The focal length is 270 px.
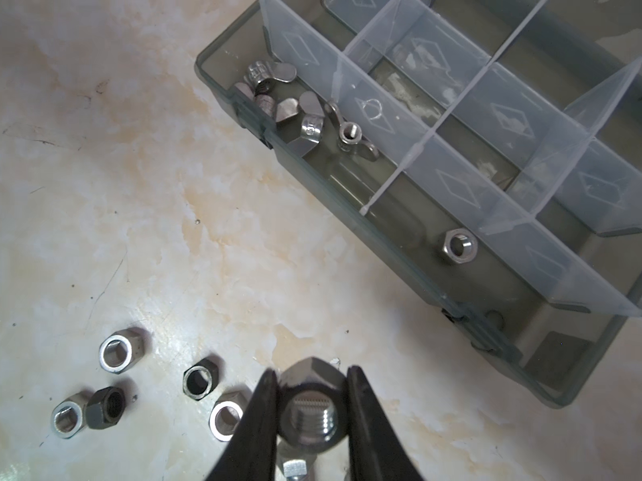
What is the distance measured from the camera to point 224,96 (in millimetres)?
176

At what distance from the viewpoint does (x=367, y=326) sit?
0.203 m

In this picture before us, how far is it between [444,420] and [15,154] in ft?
1.269

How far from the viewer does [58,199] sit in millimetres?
209

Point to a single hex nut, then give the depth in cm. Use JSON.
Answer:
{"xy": [458, 245], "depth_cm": 20.2}

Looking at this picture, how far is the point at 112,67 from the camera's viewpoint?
0.736ft

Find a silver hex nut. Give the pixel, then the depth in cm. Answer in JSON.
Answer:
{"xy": [309, 416], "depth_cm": 9.1}

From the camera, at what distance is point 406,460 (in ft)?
0.199

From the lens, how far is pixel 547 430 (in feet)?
0.650

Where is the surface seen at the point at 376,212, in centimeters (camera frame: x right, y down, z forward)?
(4.3, -2.1, 21.2)

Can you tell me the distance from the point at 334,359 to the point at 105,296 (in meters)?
0.177

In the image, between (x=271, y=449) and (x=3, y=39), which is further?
(x=3, y=39)

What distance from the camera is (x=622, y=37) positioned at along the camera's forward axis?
9.37 inches

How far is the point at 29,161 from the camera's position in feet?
0.697

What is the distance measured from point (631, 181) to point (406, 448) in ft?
0.697

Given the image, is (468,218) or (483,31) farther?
(483,31)

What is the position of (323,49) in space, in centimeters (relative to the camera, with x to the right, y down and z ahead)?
(0.1, -11.8, 17.2)

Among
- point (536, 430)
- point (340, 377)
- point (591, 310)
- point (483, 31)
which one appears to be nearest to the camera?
point (340, 377)

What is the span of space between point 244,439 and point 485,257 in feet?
0.675
